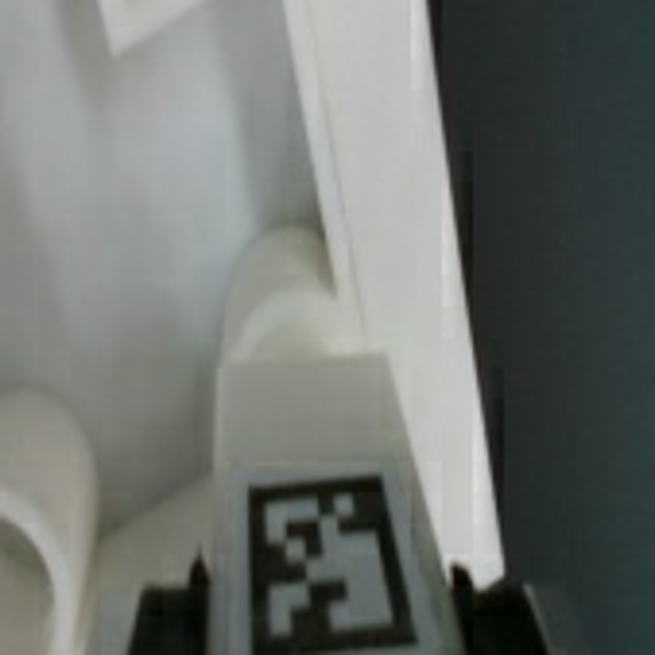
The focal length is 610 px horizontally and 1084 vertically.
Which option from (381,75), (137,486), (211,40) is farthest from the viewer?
(137,486)

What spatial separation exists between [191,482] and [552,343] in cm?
9.6

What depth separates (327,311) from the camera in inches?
4.93

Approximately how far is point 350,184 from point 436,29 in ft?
0.127

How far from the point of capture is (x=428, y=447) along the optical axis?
0.134 m

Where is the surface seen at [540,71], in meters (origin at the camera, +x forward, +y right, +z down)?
(0.148, 0.051, -0.034)

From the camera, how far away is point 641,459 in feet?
0.575

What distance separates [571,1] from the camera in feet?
0.478

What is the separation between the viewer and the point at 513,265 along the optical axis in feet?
0.518

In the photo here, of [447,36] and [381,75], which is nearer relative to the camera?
[381,75]

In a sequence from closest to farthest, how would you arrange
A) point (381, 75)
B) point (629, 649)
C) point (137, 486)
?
point (381, 75)
point (137, 486)
point (629, 649)

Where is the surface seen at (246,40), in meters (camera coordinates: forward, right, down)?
(0.137, -0.018, -0.037)

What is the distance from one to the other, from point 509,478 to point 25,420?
125mm

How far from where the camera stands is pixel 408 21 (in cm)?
11.4

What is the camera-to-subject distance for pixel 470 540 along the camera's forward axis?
14.0 cm

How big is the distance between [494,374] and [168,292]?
0.278ft

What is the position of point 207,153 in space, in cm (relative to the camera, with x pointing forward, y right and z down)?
(14.1, -2.8, -2.3)

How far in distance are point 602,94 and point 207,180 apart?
0.314 ft

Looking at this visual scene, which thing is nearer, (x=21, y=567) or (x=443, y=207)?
(x=443, y=207)

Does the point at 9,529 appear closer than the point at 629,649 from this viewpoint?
Yes

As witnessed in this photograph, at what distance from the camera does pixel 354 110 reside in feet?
0.383

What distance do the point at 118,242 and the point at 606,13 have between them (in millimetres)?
119

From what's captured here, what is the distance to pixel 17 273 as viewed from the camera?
0.463ft
